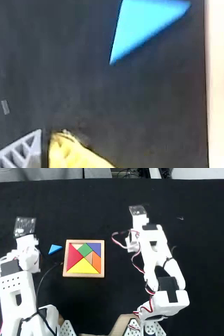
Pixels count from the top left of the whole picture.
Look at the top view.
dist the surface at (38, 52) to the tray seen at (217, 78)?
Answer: Approx. 3.8 inches.
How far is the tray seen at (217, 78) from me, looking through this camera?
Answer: Approx. 8.1 inches.
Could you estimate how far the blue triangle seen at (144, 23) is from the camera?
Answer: Approx. 8.2 inches.
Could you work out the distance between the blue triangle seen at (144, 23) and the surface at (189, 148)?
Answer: Approx. 2.7 inches.
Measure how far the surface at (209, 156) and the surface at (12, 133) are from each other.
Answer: Approx. 4.2 inches.
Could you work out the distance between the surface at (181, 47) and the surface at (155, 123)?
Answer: Approx. 1.7 inches.
